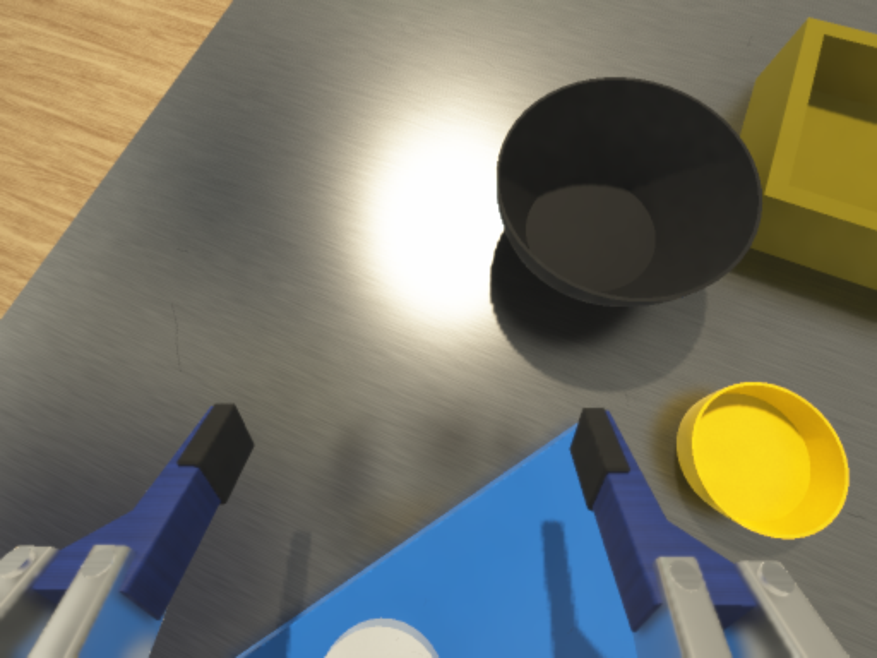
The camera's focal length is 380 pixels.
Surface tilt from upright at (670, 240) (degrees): 35
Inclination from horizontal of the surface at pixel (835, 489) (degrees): 80
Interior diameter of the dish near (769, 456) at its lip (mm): 53
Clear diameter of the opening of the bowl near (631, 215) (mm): 95
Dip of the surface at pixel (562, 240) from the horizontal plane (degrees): 0
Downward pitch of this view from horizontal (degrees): 74
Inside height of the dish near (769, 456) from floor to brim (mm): 12
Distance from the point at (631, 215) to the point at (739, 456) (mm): 113
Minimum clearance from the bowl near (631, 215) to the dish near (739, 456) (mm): 41
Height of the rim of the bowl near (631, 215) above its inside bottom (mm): 39
